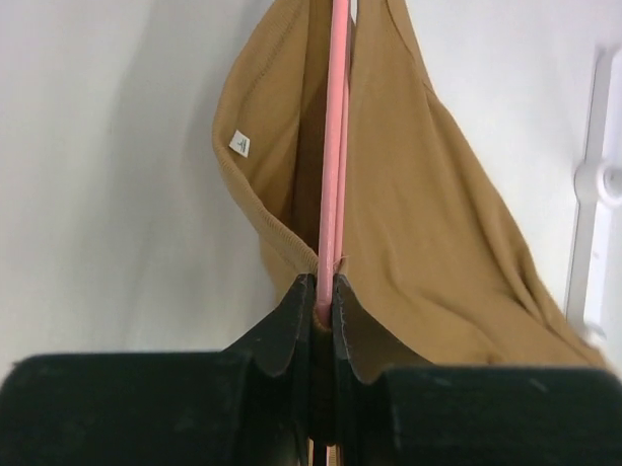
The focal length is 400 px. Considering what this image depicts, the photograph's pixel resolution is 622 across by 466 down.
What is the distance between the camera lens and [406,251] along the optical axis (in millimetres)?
333

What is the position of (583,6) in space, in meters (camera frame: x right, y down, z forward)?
(0.347, -0.289, 0.491)

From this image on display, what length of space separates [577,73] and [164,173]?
0.497m

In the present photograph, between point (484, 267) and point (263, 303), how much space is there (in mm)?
211

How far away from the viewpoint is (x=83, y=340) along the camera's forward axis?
0.819 feet

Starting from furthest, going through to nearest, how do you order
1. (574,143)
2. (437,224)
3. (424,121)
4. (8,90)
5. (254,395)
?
(574,143) > (437,224) > (424,121) > (8,90) > (254,395)

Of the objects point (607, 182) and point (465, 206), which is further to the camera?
point (607, 182)

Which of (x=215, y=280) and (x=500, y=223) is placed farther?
(x=500, y=223)

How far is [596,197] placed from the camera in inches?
17.21

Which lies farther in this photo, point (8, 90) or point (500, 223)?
point (500, 223)

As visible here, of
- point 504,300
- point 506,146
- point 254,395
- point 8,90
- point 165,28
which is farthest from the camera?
point 506,146

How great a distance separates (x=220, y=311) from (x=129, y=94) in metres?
0.163

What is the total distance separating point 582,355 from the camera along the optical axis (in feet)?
1.301

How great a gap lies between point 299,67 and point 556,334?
36.5 centimetres

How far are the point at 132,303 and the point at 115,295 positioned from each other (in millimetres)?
12

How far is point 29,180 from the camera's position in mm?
246

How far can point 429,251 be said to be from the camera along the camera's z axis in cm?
34.4

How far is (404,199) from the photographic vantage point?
1.090 ft

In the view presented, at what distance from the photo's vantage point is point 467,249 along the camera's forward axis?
0.360m

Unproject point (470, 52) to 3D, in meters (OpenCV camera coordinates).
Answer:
(0.165, -0.188, 0.403)

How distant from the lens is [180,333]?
0.893ft

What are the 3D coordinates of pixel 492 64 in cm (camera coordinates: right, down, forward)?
(19.4, -18.0, 41.5)

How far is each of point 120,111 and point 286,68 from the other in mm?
132
